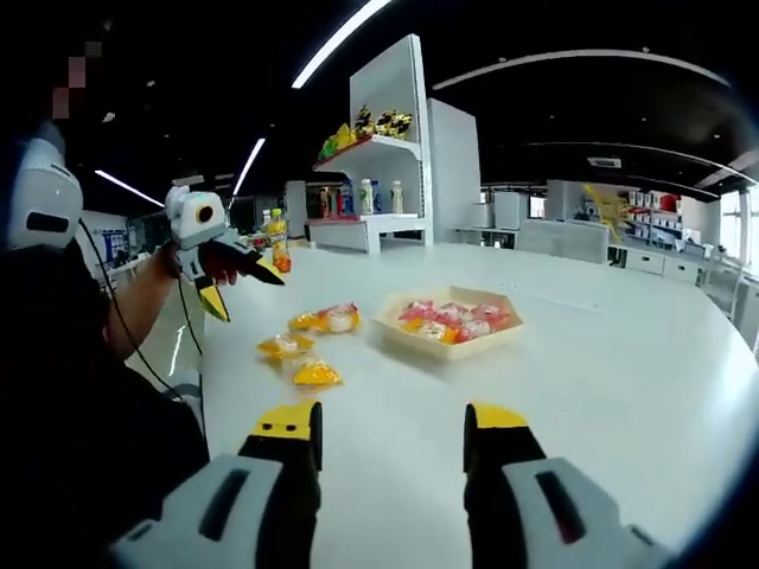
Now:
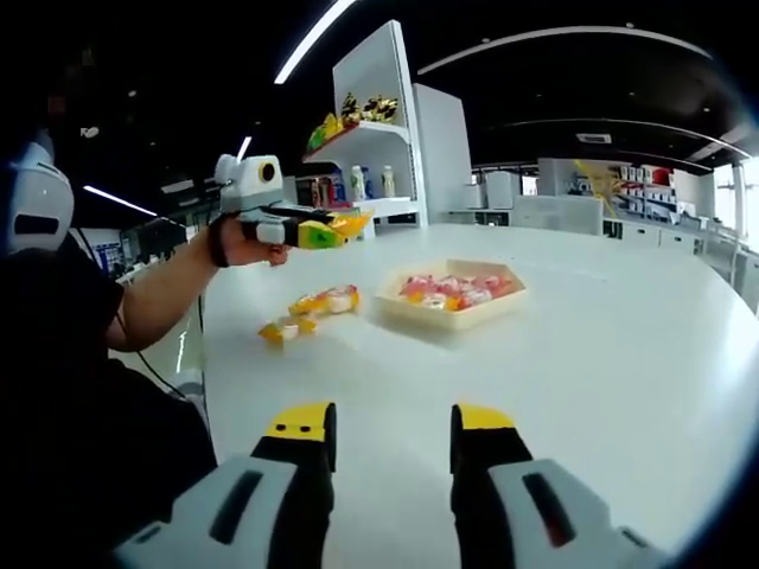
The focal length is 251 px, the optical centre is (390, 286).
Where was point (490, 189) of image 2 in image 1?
[498, 208]
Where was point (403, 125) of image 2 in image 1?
[416, 141]
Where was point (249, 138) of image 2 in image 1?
[262, 139]
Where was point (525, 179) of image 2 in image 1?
[534, 200]
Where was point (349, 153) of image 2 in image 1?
[360, 165]
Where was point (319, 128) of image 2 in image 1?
[332, 138]
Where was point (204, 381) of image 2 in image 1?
[201, 385]
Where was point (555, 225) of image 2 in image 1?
[560, 251]
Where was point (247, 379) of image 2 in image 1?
[245, 393]
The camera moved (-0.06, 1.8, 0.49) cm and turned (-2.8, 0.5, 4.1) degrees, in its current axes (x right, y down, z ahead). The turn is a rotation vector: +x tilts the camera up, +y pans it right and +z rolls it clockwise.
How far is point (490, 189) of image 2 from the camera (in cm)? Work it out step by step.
Same point in image 1: (498, 208)
Lens distortion: too large to triangulate
Depth ≈ 237.3 cm
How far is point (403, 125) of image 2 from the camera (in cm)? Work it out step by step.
Same point in image 1: (416, 141)
Lens distortion: too large to triangulate
Depth ≈ 108.1 cm
